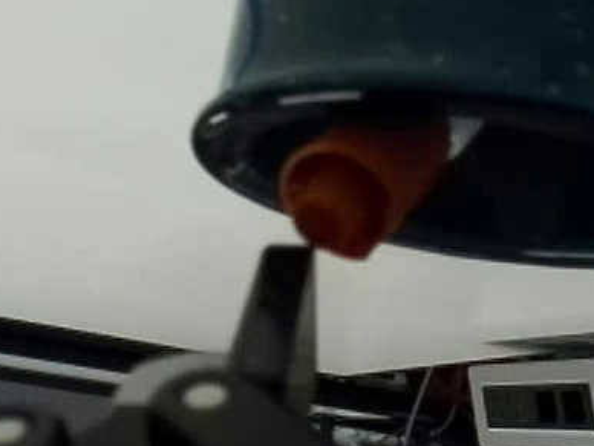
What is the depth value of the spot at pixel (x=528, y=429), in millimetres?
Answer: 994 millimetres, roughly.
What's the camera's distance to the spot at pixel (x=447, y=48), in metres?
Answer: 0.148 metres from the camera.
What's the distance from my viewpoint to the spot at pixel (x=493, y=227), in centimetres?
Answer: Its depth is about 23.5 centimetres.
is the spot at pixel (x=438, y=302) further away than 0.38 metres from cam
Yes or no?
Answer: yes
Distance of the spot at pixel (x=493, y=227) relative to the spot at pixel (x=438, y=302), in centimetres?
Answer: My estimate is 68.2 centimetres.
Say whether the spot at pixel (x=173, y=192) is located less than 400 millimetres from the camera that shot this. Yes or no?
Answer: no
